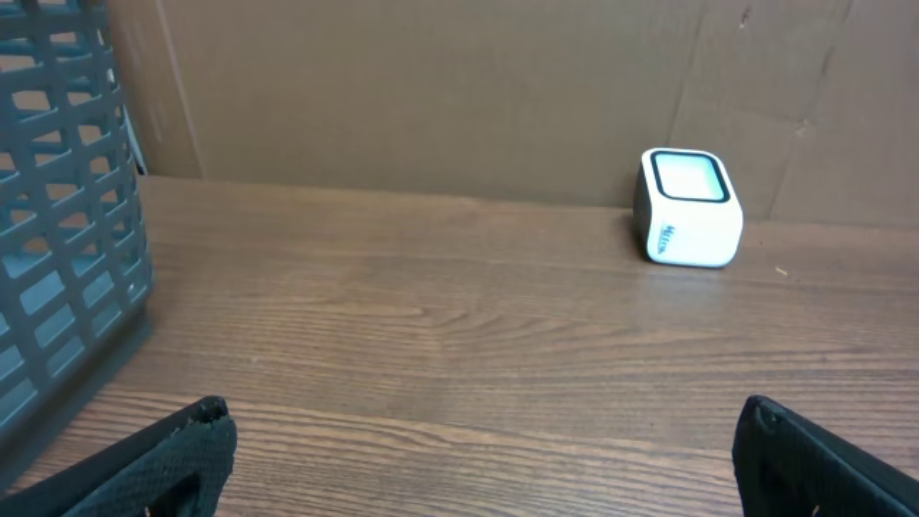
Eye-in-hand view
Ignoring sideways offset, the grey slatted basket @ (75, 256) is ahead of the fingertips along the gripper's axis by 17 centimeters.
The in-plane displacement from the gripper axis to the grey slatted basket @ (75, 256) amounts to 23 centimeters left and 4 centimeters down.
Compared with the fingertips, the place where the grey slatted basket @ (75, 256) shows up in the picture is higher.
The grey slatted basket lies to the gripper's left.
